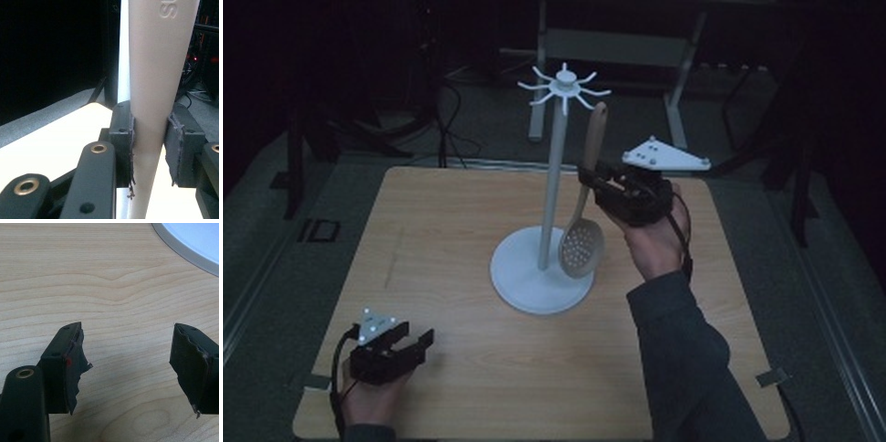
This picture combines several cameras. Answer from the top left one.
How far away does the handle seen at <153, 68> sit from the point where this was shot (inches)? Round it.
3 inches
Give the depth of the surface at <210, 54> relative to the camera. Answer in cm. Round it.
178 centimetres
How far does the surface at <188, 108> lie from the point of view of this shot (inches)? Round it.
68 inches
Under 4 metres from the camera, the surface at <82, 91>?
yep
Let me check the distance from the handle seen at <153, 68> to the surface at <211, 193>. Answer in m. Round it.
0.05 metres
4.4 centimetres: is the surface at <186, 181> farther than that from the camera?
yep
